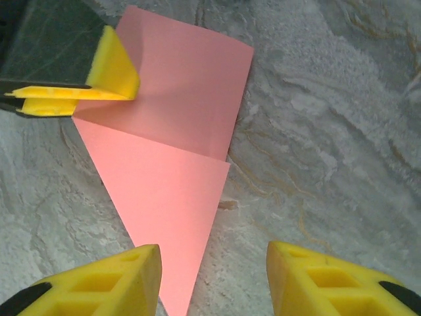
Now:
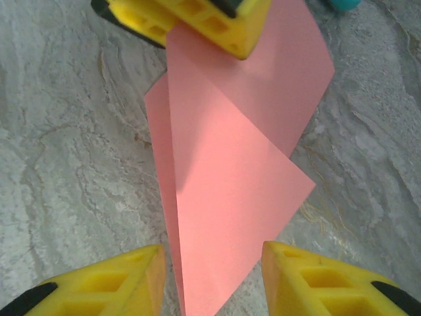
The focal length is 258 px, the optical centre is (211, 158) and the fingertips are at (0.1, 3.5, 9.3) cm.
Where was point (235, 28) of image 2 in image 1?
[100, 91]
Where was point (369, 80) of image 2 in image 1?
[293, 42]
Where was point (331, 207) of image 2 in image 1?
[282, 176]
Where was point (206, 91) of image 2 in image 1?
[113, 137]
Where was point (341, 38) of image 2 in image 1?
[256, 16]
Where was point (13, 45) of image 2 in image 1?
[2, 150]
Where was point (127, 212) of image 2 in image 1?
[109, 244]
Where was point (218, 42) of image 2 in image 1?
[106, 99]
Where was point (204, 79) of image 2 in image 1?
[108, 130]
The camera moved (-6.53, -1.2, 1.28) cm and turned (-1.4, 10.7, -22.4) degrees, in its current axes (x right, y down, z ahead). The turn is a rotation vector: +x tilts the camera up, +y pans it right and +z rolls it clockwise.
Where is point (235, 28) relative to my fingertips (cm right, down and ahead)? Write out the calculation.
Same point in image 1: (100, 91)
Lens distortion: small
With the camera's turn undone = (100, 91) rotated by (1.4, -10.7, 22.4) degrees = (78, 27)
Disparity in x = 78 − 235 = -157 px
Pixels from centre = 78 − 211 = -133 px
Depth = (focal length × move right − pixels from centre × move ahead) / disparity = (258 × (-6.53) − (-133) × 1.28) / (-157) = (-1684.74 − (-170.24)) / (-157) = -1514.5 / (-157) = 9.6 cm
Right of the camera = (x − centre x) × depth / focal length = (235 − 211) × 9.6 / 258 = 0.9 cm
Down from the camera = (y − centre y) × depth / focal length = (28 − 158) × 9.6 / 258 = -4.8 cm
Offset = (right, down, depth) − fingertips = (0.9, -4.8, 9.6) − (0.1, 3.5, 9.3) = (0.8, -8.3, 0.3) cm
Is that point where the fingertips would close? no
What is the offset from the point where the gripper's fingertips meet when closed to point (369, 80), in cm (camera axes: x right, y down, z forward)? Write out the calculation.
Same point in image 1: (293, 42)
Lens distortion: small
With the camera's turn undone = (293, 42) rotated by (1.4, -10.7, 22.4) degrees = (281, 70)
Disparity in x = 281 − 369 = -88 px
Pixels from centre = 281 − 211 = 70 px
Depth = (focal length × move right − pixels from centre × move ahead) / disparity = (258 × (-6.53) − 70 × 1.28) / (-88) = (-1684.74 − 89.6) / (-88) = -1774.34 / (-88) = 20.2 cm
Right of the camera ≈ 12.6 cm
Down from the camera ≈ -6.1 cm
Offset = (right, down, depth) − fingertips = (12.6, -6.1, 20.2) − (0.1, 3.5, 9.3) = (12.5, -9.6, 10.9) cm
Is that point where the fingertips would close? no
